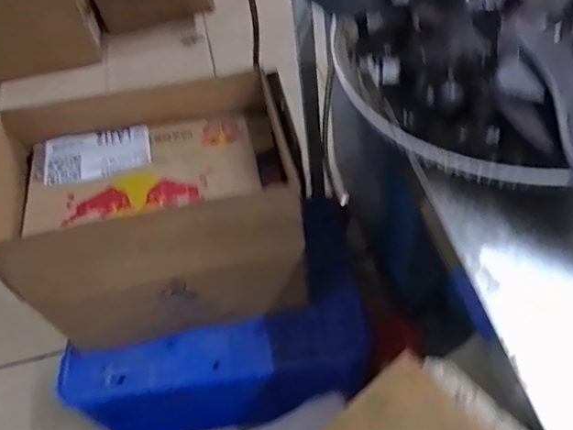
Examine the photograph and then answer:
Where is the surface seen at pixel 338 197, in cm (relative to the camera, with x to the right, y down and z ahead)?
(12.4, -4.2, 121.1)

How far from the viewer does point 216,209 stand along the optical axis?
0.761 meters

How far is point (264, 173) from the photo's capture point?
878 millimetres

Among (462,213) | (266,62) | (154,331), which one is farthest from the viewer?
(266,62)

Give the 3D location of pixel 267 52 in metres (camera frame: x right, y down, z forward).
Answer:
(-0.047, -0.405, 1.285)

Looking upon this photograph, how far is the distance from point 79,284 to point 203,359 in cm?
29.6

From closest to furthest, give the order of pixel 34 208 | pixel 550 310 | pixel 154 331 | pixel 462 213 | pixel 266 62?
pixel 550 310
pixel 462 213
pixel 34 208
pixel 154 331
pixel 266 62

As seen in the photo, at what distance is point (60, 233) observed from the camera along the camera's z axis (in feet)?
2.437

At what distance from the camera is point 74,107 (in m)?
0.892

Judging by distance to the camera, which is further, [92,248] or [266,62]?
[266,62]

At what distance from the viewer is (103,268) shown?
79.9 cm

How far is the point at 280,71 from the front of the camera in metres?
1.313

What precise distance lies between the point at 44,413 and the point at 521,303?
4.058ft

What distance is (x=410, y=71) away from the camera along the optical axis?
50.4 cm

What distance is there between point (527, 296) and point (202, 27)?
6.189 feet

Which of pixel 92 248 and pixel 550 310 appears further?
pixel 92 248

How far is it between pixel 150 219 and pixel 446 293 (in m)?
0.591

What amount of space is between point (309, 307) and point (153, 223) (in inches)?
14.82

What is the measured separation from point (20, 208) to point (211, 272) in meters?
0.352

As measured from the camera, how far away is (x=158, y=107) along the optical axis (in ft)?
3.073

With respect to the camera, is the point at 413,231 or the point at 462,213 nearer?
the point at 462,213

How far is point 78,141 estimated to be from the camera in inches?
37.24

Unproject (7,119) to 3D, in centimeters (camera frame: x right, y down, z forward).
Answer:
(-45.3, -15.6, 87.2)
